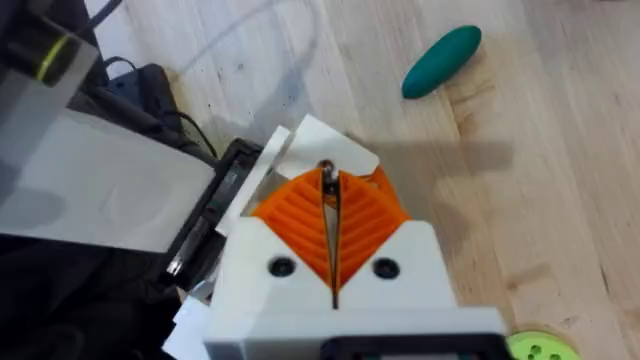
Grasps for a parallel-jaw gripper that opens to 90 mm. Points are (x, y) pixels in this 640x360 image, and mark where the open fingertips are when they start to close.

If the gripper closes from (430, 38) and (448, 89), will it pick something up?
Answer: Yes

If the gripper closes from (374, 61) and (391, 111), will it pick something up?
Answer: No

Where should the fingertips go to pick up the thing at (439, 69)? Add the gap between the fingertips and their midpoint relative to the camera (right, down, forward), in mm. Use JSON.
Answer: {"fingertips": [[418, 46], [459, 85]], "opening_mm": 57, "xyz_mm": [116, -111, 370]}

